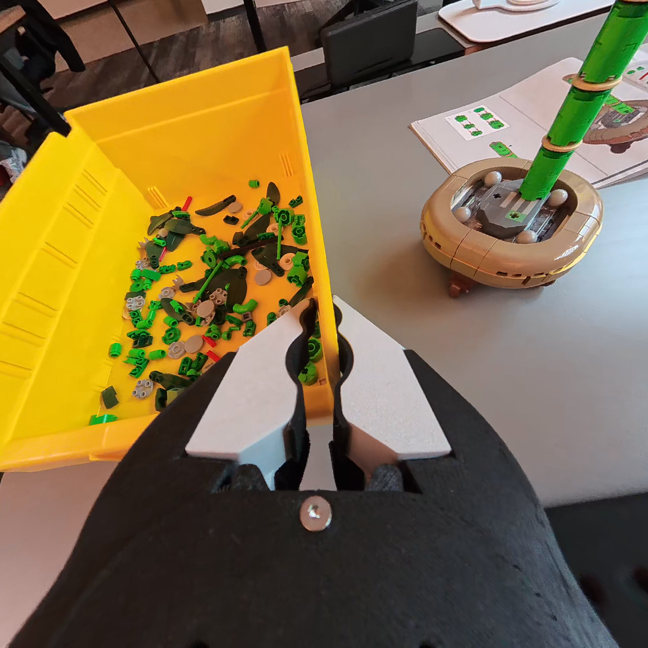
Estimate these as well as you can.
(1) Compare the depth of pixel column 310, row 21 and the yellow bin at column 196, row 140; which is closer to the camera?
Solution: yellow bin at column 196, row 140
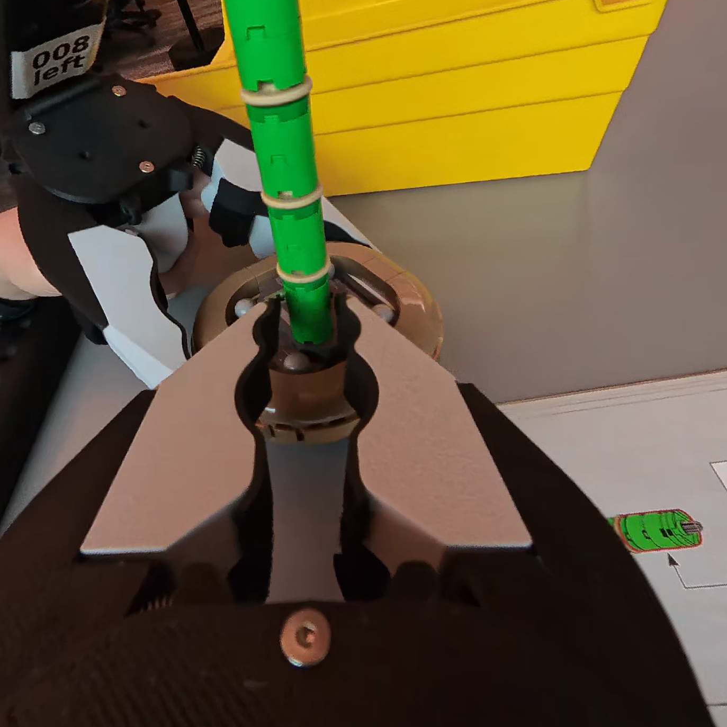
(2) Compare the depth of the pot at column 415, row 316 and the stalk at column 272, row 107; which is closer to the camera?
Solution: stalk
